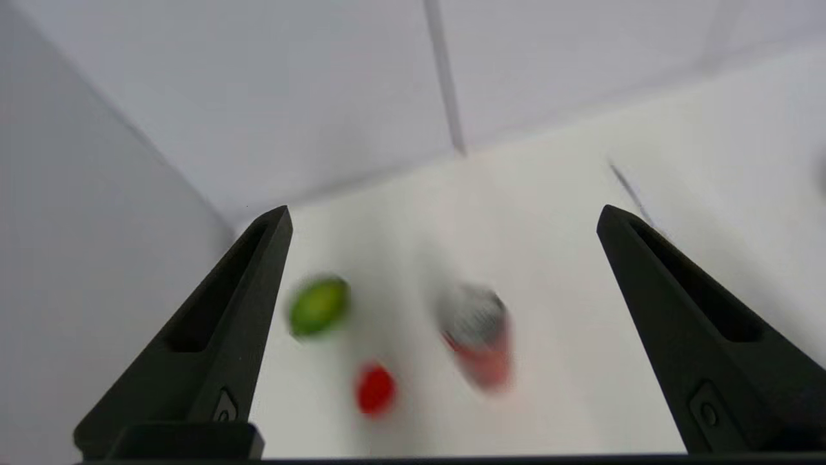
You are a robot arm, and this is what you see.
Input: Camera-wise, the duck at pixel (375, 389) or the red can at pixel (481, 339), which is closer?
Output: red can
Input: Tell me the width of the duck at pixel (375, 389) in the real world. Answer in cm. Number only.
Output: 4.5
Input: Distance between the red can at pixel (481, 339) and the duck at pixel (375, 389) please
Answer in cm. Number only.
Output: 17.9
